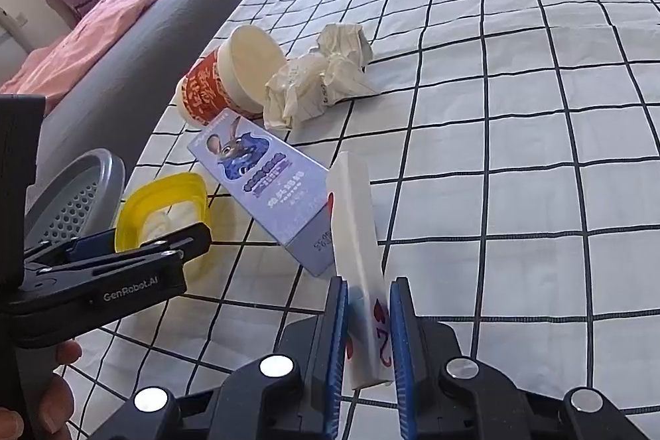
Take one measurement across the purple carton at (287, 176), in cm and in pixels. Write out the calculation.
Physical span: about 4.3 cm
Edges: (251, 215), (308, 156)
Apparent span = sqrt((308 - 251)^2 + (215 - 156)^2) = 82 px
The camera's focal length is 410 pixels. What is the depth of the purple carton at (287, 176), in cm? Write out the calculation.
Depth = focal length * physical span / apparent span = 410 * 4.3 / 82 = 21.5 cm
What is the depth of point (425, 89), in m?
0.260
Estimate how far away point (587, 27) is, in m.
0.233
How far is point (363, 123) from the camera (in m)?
0.264
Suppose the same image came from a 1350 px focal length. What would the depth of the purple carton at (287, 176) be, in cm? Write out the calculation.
Depth = focal length * physical span / apparent span = 1350 * 4.3 / 82 = 70.8 cm
